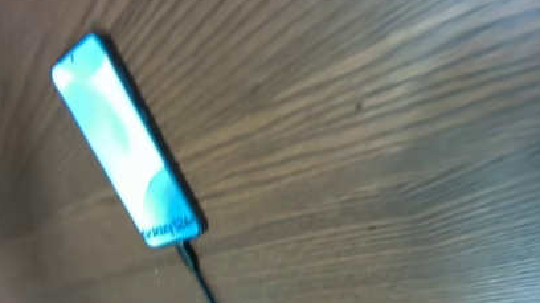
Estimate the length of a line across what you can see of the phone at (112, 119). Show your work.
Physical size ≈ 15.7 cm
Edge pixels: (74, 46), (177, 241)
Size in the image = sqrt((177 - 74)^2 + (241 - 46)^2) = 221 px
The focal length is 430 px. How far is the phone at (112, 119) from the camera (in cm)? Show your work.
Depth = focal length * physical size / size in the image = 430 * 15.7 / 221 = 30.5 cm
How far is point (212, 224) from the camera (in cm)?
32.1
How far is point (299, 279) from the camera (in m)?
0.30
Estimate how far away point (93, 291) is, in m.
0.45
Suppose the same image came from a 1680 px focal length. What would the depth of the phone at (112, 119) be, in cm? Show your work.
Depth = focal length * physical size / size in the image = 1680 * 15.7 / 221 = 119.3 cm
